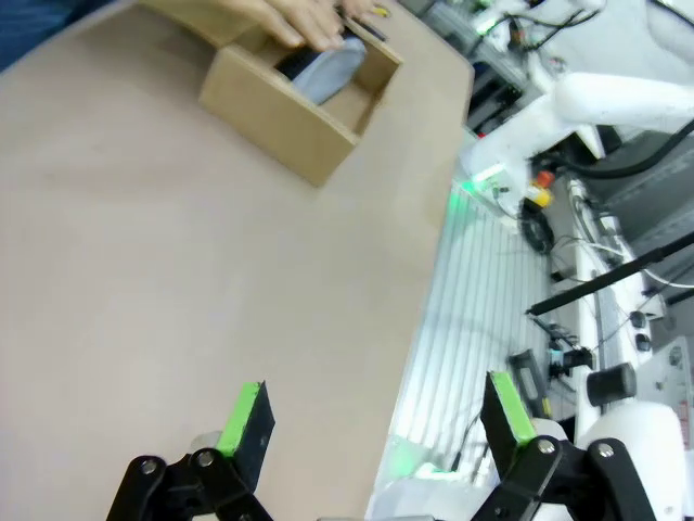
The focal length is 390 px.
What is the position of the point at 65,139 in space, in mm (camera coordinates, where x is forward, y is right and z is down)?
(321, -293, -132)

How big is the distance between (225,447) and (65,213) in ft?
1.052

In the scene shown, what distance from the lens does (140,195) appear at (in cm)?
36.5

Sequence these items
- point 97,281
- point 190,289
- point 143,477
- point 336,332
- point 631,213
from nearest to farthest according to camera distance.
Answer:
point 143,477, point 97,281, point 190,289, point 336,332, point 631,213

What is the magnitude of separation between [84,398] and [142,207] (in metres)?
0.197

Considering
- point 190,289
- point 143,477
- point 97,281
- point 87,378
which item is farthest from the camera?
point 190,289

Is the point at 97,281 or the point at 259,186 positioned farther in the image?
the point at 259,186

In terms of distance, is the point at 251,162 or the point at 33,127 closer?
the point at 33,127

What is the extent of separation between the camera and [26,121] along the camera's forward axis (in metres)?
0.291

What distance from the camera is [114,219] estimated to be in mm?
335

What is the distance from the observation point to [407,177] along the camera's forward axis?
0.740 meters

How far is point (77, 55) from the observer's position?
0.356 m

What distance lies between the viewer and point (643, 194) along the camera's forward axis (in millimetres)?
2514

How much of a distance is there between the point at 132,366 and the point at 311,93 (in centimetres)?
41.4

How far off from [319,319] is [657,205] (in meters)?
3.160

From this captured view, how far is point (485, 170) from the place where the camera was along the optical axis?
2.747 feet

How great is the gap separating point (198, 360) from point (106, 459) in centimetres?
12.9

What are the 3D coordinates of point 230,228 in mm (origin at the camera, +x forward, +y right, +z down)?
(428, -131, -43)

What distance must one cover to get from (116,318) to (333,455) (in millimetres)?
265

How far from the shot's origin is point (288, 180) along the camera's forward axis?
524 mm

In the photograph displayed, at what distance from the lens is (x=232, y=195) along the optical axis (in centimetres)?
44.7

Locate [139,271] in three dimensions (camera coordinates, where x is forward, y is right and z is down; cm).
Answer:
(33.6, -19.6, 0.5)

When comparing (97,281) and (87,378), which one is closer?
(87,378)
